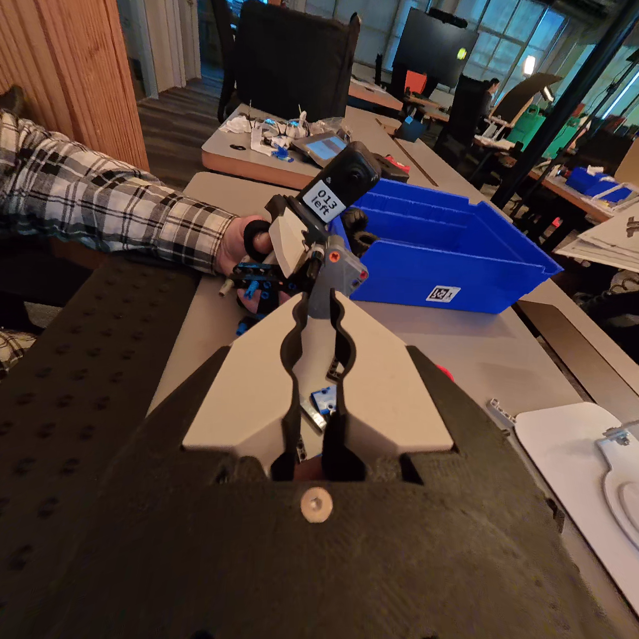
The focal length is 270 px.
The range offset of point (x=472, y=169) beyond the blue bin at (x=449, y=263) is 1.897 m.
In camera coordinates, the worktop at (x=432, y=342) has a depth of 0.355 m.
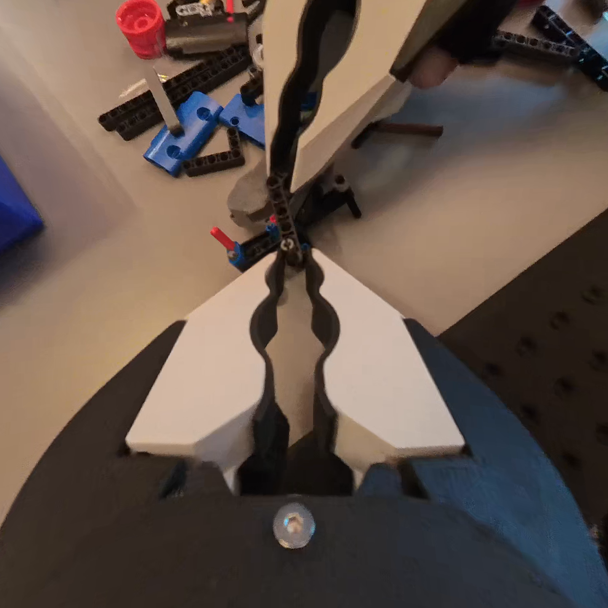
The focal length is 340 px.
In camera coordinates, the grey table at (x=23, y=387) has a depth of 0.193 m.
